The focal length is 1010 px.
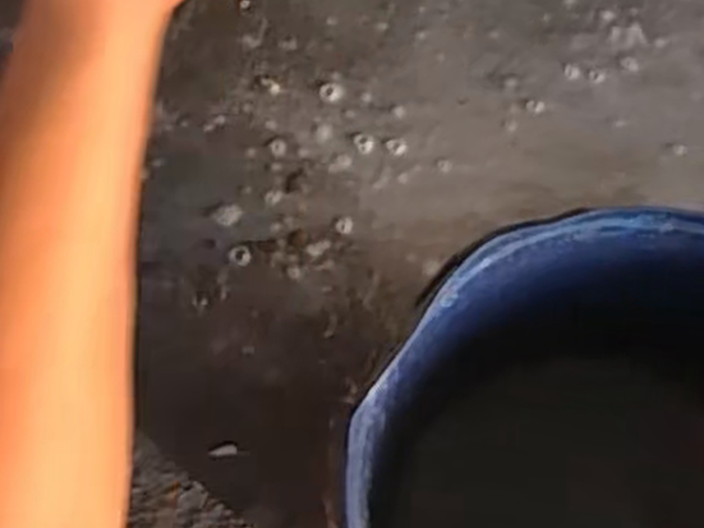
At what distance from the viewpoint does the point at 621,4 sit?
27.40 inches

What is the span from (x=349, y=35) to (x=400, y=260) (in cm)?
17.0

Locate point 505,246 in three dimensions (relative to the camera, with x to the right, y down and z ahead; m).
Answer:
(0.059, -0.006, 0.380)

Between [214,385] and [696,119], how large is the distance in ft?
1.176

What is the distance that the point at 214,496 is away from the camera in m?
0.570

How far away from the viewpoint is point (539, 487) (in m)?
0.516

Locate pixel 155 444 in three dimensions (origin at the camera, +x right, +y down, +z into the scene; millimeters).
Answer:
(-112, 104, 581)

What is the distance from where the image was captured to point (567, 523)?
19.93 inches

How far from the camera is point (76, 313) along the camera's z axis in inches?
12.30

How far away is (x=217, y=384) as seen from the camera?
594 millimetres

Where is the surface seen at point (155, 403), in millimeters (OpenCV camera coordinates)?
(-113, 82, 589)

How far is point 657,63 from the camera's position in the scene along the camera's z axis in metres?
0.681

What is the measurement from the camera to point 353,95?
67.5cm

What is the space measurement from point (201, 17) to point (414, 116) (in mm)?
160

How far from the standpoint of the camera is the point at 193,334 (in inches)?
23.88
